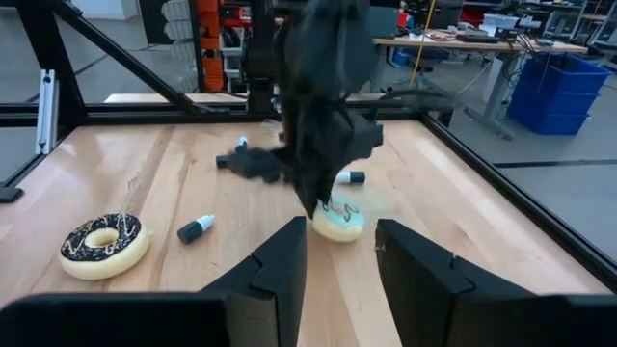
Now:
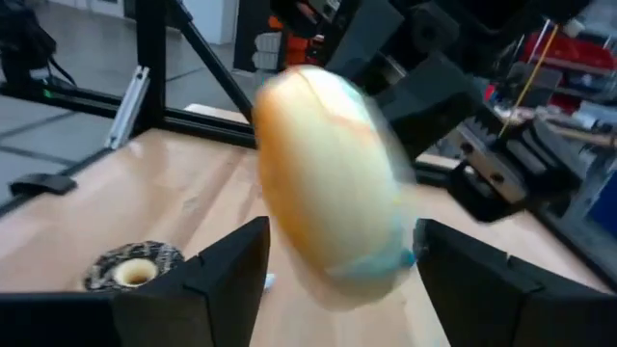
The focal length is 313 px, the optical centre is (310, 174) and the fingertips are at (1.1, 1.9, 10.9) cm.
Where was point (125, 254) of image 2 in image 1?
[89, 228]
